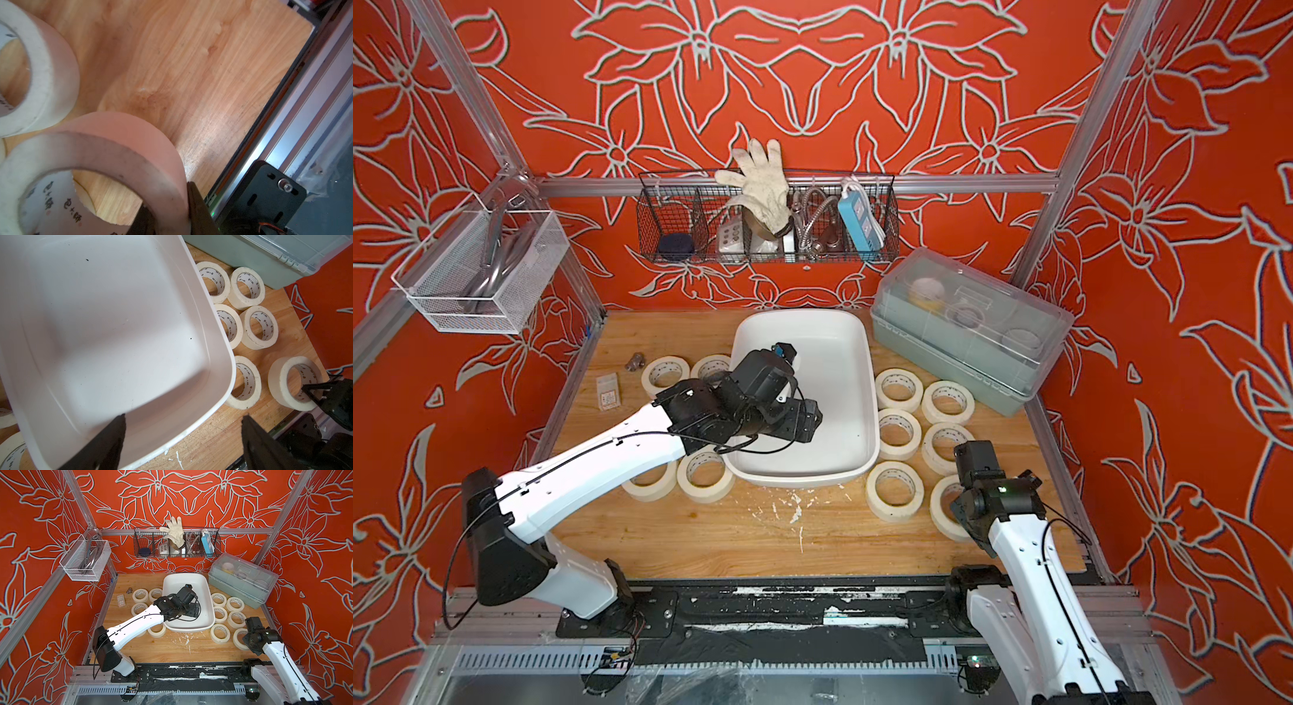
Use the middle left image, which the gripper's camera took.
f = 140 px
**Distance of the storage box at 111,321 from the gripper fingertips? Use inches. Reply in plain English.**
It's 10.8 inches.

